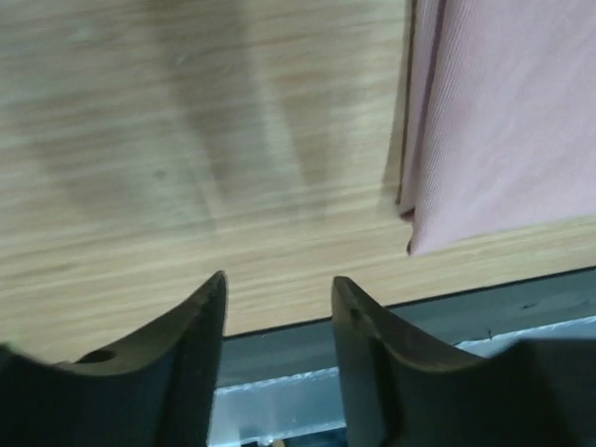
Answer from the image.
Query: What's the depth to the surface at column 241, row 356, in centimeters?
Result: 28.6 centimeters
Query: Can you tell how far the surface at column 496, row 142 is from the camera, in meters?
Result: 0.143 meters
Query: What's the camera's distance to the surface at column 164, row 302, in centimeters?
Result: 20.1 centimeters
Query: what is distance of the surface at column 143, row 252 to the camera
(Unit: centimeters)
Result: 16.1 centimeters
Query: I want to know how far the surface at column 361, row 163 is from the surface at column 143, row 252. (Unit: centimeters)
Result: 9.4 centimeters
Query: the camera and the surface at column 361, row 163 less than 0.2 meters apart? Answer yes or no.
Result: yes
